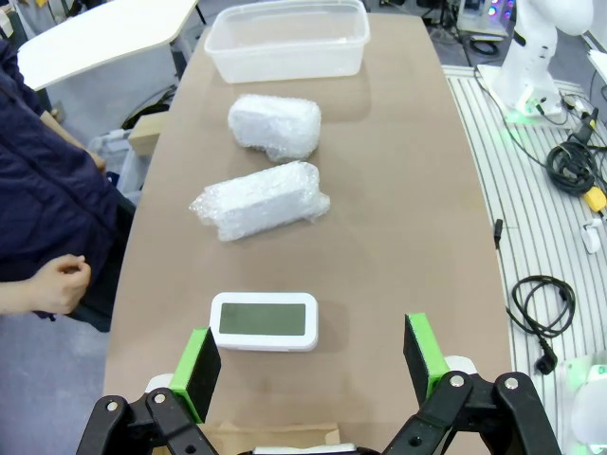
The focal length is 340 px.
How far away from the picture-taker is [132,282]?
50.1 cm

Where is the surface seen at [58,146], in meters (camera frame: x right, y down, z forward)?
(-0.455, -0.158, 0.502)

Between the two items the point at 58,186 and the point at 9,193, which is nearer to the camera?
the point at 9,193

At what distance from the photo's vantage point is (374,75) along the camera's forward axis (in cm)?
66.2

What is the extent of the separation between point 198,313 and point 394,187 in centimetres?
35.7

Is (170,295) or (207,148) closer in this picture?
(170,295)

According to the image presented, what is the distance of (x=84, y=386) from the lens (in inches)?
52.43

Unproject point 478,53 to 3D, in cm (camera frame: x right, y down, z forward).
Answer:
(124.5, -129.4, 203.7)

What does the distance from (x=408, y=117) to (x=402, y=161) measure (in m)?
0.111

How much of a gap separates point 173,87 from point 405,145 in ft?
6.675

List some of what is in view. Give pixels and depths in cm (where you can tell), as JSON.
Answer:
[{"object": "clear plastic tub", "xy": [286, 40]}, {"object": "bare white clock", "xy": [264, 321], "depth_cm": 41.2}]

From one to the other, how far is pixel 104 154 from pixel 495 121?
2060 mm

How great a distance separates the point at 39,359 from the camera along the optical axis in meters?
1.395

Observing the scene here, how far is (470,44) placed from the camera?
2086mm

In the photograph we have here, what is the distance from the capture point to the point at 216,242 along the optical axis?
20.49 inches

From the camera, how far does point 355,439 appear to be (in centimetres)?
37.9

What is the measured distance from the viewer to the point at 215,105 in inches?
25.98

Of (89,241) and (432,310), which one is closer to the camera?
(432,310)
